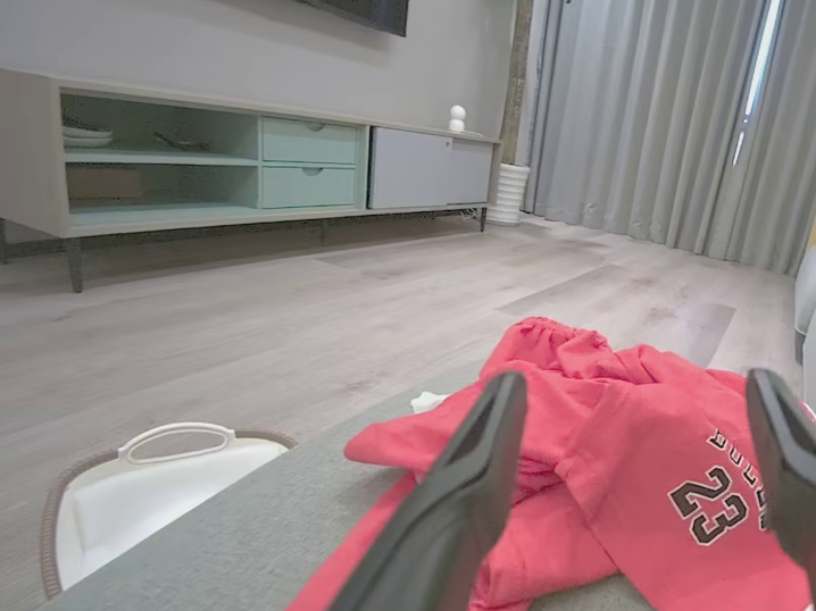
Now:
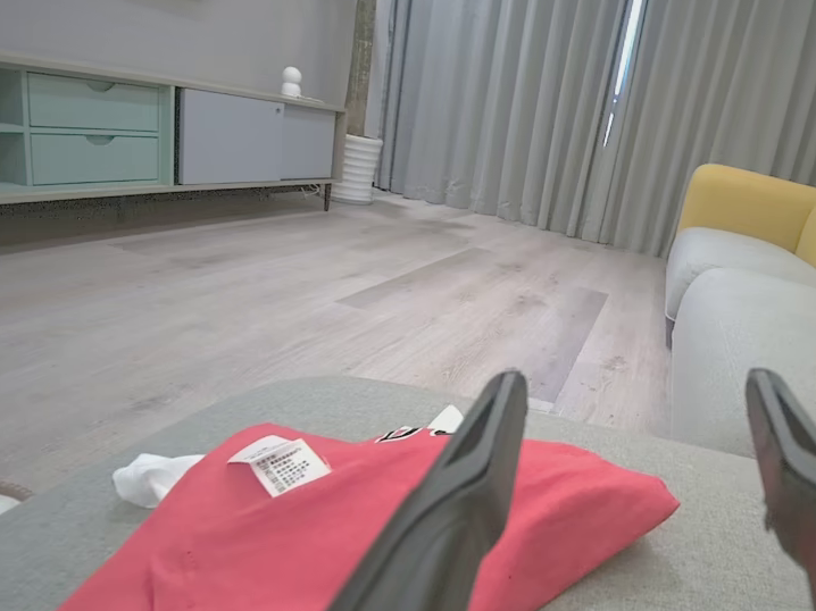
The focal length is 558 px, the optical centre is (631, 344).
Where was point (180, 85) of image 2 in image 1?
[373, 124]
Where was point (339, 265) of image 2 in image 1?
[494, 278]
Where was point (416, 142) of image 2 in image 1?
[558, 168]
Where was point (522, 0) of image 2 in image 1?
[658, 31]
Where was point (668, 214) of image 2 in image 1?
[797, 231]
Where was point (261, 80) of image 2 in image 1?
[434, 117]
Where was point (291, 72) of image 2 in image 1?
[457, 110]
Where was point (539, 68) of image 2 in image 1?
[672, 94]
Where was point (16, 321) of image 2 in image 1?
[253, 318]
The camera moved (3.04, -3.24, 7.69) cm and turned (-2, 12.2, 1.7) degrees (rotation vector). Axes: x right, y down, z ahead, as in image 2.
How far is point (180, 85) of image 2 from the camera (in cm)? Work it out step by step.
In image 1: (373, 124)
Lens distortion: too large to triangulate
Depth: about 167.7 cm
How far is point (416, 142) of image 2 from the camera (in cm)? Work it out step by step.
In image 1: (558, 168)
Lens distortion: small
With the camera's turn undone = (558, 168) rotated by (2, -12.2, -1.7) degrees = (424, 140)
Disparity in x = 424 - 416 = 8 px, too small to triangulate
Depth: about 355.6 cm
